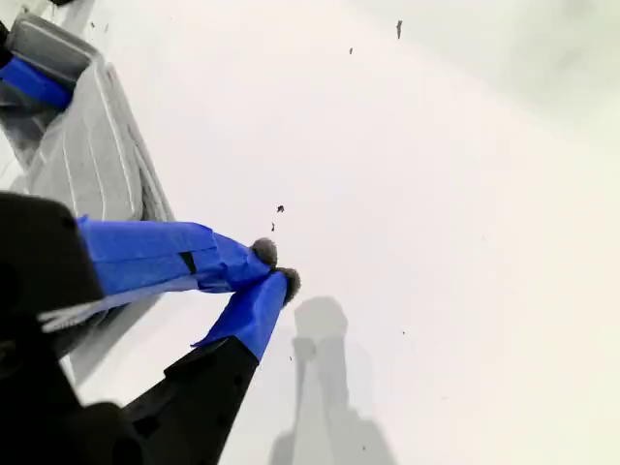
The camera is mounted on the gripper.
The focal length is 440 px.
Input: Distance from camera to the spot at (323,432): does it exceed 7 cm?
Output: yes
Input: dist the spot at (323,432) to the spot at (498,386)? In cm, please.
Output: 5.7 cm
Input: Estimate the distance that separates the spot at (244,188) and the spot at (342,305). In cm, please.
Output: 7.9 cm
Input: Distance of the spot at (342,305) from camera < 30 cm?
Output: yes
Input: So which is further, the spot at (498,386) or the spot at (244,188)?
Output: the spot at (244,188)
